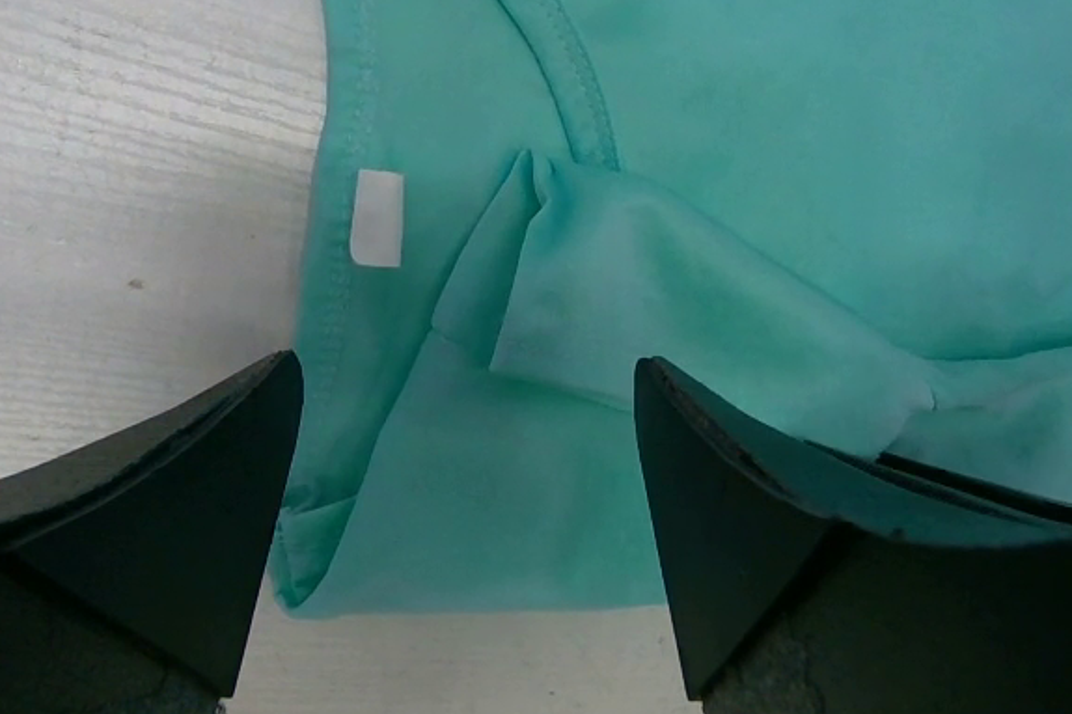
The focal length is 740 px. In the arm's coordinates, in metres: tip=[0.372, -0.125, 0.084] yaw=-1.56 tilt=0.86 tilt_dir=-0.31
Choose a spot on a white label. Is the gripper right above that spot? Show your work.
White label: at (375, 239)
Where the gripper would land: (402, 325)
Gap right in the picture ≈ -0.008 m
Gap up in the picture ≈ 0.024 m
Picture right, in the arm's axes = (cos(yaw), sin(yaw)) = (cos(-1.56), sin(-1.56)) = (0.011, -1.000)
Picture up, in the arm's axes = (-sin(yaw), cos(yaw)) = (1.000, 0.011)
Move = gap right × picture right + gap up × picture up = -0.008 × (0.011, -1.000) + 0.024 × (1.000, 0.011) = (0.024, 0.008) m
New position = tip + move = (0.372, -0.125) + (0.024, 0.008) = (0.396, -0.117) m
Distance to move = √(0.024² + 0.008²) = 0.025 m
Lined up (within 0.02 m)? 0.025 ≥ 0.02, so no
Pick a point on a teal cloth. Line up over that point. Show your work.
Teal cloth: at (731, 103)
Where the gripper would land: (402, 325)
Gap right in the picture ≈ 0.105 m
Gap up in the picture ≈ 0.067 m
Picture right, in the arm's axes = (cos(yaw), sin(yaw)) = (cos(-1.56), sin(-1.56)) = (0.011, -1.000)
Picture up, in the arm's axes = (-sin(yaw), cos(yaw)) = (1.000, 0.011)
Move = gap right × picture right + gap up × picture up = 0.105 × (0.011, -1.000) + 0.067 × (1.000, 0.011) = (0.068, -0.104) m
New position = tip + move = (0.372, -0.125) + (0.068, -0.104) = (0.440, -0.229) m
Distance to move = √(0.068² + (-0.104)²) = 0.124 m
Lined up to begin with (within 0.02 m)? 0.124 ≥ 0.02, so no
